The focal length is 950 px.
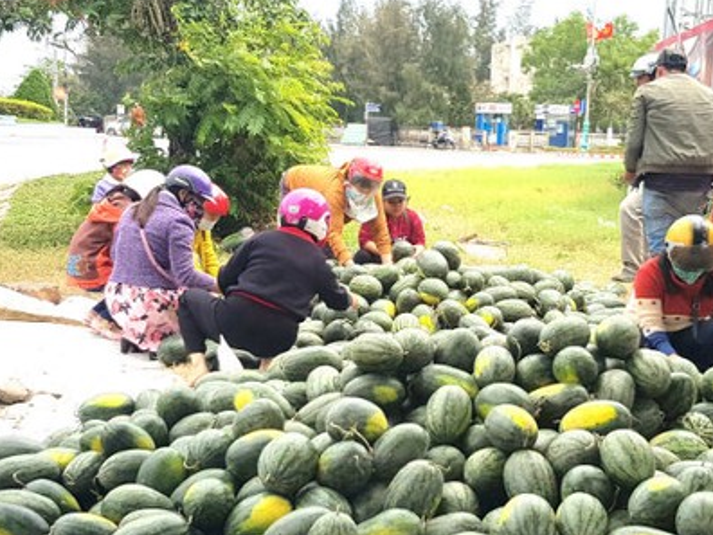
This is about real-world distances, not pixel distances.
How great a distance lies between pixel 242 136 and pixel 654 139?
528cm

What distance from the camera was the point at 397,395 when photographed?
11.8 feet

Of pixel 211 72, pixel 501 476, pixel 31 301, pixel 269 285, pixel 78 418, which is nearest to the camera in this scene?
pixel 501 476

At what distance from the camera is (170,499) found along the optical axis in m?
3.34

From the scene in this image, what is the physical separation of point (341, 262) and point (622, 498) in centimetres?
476

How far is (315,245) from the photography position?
19.3 ft

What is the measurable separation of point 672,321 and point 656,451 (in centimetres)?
211

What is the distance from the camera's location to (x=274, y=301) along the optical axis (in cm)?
568

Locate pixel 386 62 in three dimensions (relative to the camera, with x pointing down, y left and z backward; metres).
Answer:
(-11.90, -1.76, -55.50)

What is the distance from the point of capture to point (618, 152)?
39.7 meters

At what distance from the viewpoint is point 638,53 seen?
55.4 meters

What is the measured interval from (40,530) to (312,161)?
8.55 meters

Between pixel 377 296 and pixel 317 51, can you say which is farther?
pixel 317 51

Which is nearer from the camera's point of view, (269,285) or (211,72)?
(269,285)

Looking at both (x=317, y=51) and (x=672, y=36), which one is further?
(x=672, y=36)

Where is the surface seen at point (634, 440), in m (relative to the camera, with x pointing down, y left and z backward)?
(0.55, -0.89, -3.00)

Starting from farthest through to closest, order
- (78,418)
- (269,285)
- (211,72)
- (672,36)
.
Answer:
1. (672,36)
2. (211,72)
3. (269,285)
4. (78,418)

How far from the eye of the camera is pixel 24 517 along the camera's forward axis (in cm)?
327

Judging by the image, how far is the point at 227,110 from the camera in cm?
1057

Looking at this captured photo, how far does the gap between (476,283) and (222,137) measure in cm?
539

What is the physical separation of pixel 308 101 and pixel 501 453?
28.6 ft

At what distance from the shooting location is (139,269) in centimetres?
671

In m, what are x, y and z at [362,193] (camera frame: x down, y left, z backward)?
(-0.58, -0.05, -7.56)
